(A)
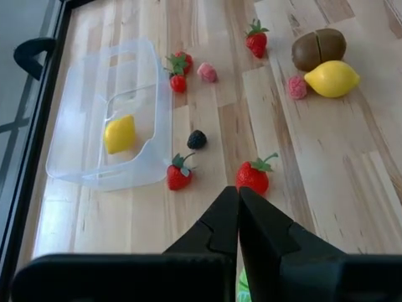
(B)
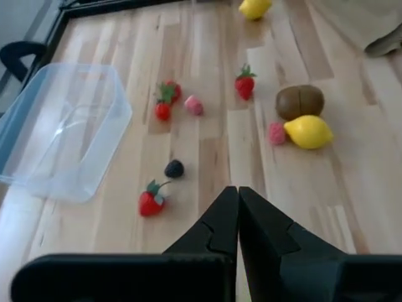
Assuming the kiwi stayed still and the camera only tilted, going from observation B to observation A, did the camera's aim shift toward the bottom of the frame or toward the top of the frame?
Toward the bottom of the frame
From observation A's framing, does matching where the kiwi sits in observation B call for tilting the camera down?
No
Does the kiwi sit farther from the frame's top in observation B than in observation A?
Yes
